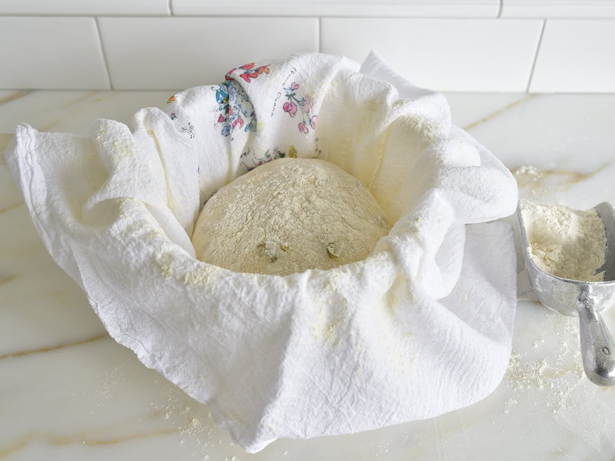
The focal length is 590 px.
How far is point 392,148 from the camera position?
2.00ft

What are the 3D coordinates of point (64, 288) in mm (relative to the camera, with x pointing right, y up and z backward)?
(-251, -59, -612)

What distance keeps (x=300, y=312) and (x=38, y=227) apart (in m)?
0.26

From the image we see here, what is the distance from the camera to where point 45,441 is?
0.50 metres

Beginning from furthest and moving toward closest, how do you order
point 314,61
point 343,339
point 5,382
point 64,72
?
1. point 64,72
2. point 314,61
3. point 5,382
4. point 343,339

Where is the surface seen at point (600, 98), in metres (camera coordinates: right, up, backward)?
(0.43, 0.20, -0.87)

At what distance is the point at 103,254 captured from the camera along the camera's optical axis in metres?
0.47

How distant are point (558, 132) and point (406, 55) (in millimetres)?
237

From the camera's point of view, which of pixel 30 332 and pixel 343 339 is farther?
pixel 30 332

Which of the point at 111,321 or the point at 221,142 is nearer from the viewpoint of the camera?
the point at 111,321

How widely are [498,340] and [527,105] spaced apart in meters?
0.47

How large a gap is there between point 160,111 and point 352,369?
323 millimetres

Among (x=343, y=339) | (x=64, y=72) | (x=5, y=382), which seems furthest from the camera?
(x=64, y=72)

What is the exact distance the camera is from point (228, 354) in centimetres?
45

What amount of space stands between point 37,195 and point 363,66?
0.42 m

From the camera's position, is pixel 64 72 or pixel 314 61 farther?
pixel 64 72

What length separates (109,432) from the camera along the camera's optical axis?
0.50m

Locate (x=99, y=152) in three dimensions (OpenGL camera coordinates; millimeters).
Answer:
(-185, 70, -530)

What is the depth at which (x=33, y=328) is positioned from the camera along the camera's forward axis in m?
0.58

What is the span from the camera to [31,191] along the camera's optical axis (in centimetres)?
53

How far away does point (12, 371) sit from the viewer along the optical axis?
0.55 m

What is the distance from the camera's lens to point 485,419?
1.66 feet

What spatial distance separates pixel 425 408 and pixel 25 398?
35 cm
